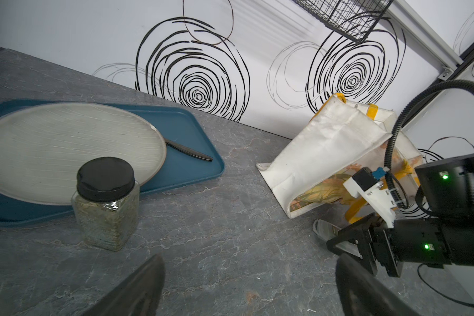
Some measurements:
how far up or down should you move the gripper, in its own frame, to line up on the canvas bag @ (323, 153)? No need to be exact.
5 cm down

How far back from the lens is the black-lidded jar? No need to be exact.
~16 cm

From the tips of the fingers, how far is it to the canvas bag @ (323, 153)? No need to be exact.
~28 cm

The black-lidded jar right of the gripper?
Nope

